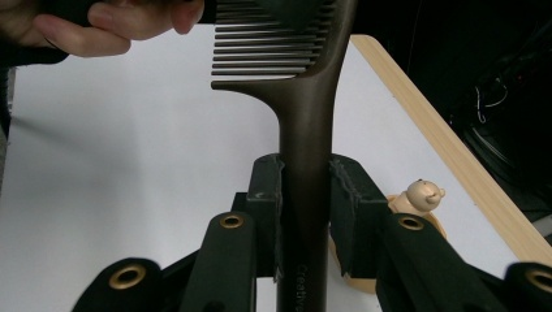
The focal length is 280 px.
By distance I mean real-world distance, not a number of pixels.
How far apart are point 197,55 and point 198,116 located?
12.0 centimetres

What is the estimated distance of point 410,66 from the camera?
134.9 centimetres

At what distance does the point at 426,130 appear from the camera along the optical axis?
0.447 m

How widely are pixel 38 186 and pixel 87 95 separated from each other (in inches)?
4.81

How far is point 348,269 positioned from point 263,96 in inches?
2.21

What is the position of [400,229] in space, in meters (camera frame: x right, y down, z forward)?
(0.029, 0.017, 0.065)

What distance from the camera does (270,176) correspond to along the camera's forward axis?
8.2 cm

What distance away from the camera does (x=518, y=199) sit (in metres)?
1.398

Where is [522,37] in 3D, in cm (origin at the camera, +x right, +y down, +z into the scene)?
(88.1, -42.7, 99.9)

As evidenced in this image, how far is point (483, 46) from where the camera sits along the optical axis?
1064mm

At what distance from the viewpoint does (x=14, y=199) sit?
0.251m

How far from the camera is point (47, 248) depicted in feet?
0.773

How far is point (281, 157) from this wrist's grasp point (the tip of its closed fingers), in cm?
2.4

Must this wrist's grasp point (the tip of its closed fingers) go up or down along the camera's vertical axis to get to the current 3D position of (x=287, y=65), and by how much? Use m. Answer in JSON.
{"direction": "up", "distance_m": 0.037}

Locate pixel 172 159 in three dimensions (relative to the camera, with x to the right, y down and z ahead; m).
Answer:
(-0.112, 0.003, 0.308)

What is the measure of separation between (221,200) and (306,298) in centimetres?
21.4

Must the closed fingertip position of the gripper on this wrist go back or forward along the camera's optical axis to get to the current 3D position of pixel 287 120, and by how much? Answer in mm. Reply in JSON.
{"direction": "back", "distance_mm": 24}

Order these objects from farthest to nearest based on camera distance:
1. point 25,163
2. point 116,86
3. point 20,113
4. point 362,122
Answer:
point 362,122
point 116,86
point 20,113
point 25,163

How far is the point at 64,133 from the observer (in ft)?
0.977

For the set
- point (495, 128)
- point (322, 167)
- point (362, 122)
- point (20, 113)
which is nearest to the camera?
point (322, 167)

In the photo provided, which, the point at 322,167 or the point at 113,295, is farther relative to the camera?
the point at 322,167

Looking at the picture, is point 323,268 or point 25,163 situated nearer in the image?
point 323,268

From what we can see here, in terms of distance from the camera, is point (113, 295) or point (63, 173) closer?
point (113, 295)

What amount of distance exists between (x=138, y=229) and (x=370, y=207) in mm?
247

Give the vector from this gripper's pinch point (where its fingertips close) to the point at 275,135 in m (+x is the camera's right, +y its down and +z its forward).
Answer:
(-0.008, -0.035, 0.246)

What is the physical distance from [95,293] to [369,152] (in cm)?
36.2

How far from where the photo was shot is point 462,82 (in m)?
1.177
